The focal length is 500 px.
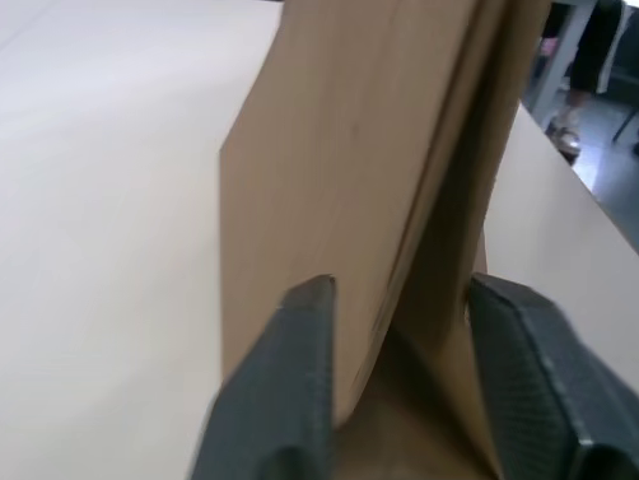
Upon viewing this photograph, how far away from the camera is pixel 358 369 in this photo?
3.54 inches

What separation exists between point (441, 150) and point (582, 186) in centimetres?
30.0

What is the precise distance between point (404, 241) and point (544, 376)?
30 millimetres

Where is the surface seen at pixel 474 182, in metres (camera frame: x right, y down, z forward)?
(0.025, -0.009, 0.080)

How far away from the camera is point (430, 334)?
4.00 inches

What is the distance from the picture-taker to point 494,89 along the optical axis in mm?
72

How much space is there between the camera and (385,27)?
10.1cm

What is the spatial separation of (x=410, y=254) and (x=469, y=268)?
0.014 meters

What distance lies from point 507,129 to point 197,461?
6.4cm

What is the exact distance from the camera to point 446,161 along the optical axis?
7.7 centimetres

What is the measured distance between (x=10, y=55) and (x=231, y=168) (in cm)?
25.2

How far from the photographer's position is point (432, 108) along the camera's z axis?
0.075 metres

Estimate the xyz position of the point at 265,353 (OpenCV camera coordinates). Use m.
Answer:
(-0.007, 0.015, 0.068)

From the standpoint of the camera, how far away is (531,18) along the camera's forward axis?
68mm

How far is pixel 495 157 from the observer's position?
7.8 cm

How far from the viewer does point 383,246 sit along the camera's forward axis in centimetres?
8.5

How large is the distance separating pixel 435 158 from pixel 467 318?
3.4 cm

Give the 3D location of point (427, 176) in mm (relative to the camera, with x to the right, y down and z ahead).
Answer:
(17, -10, 77)
